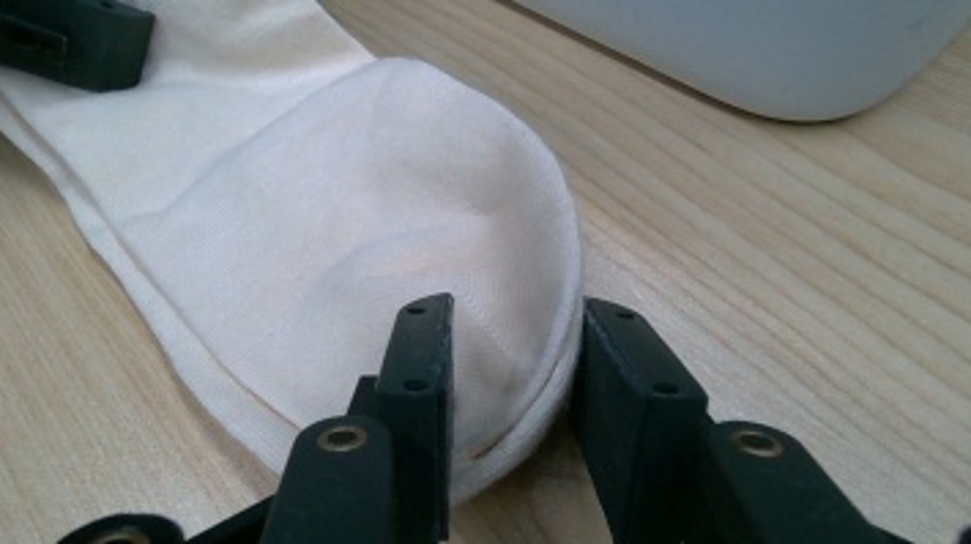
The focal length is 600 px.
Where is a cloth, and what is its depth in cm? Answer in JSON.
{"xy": [299, 184], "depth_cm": 12.5}
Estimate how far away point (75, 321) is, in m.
0.13
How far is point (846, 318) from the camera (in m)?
0.12
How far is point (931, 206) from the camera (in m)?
0.13
